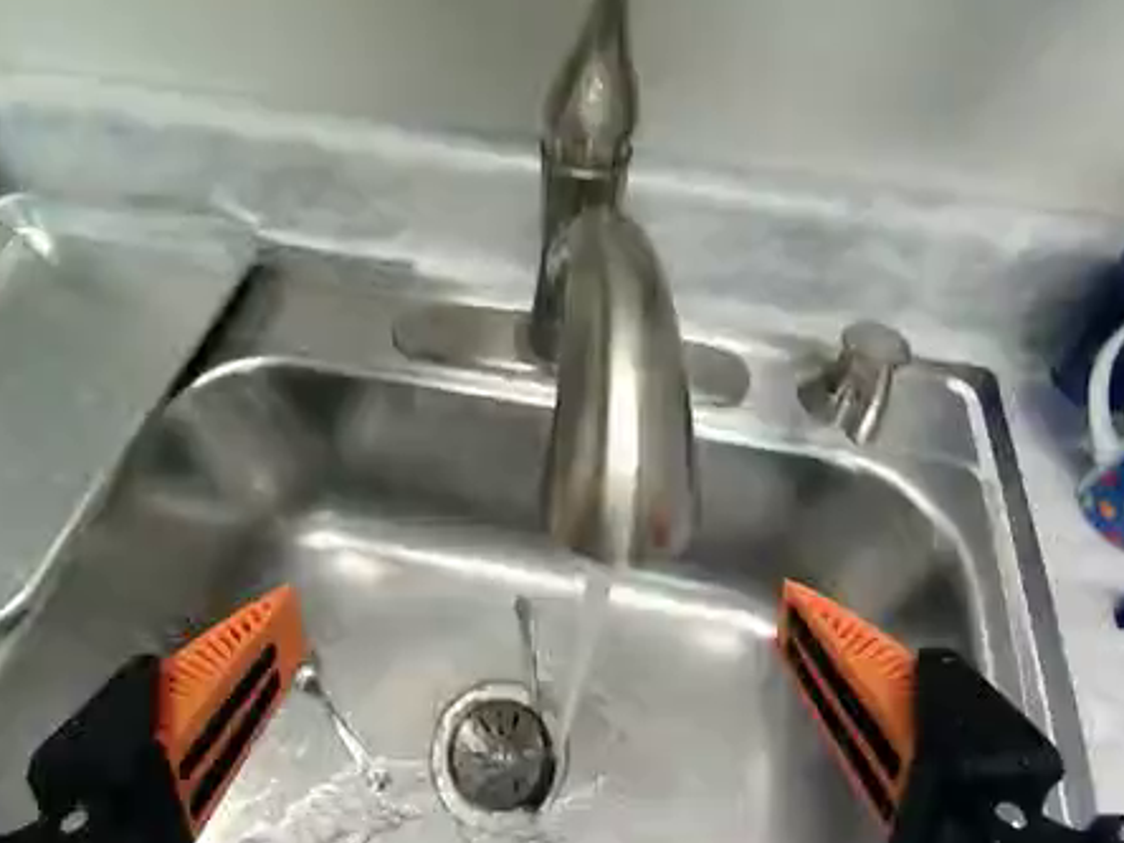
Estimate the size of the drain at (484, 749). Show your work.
True size ≈ 10.0 cm
Edge pixels: (434, 749), (553, 749)
Size in the image = 553 - 434 = 119 px
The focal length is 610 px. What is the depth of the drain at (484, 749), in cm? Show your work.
Depth = focal length × true size / size in the image = 610 × 10.0 / 119 = 51.3 cm
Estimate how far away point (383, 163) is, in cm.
43.5
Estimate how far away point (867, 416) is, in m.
0.410
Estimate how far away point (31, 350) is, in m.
0.437
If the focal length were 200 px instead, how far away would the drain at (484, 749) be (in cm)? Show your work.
Depth = focal length × true size / size in the image = 200 × 10.0 / 119 = 16.8 cm
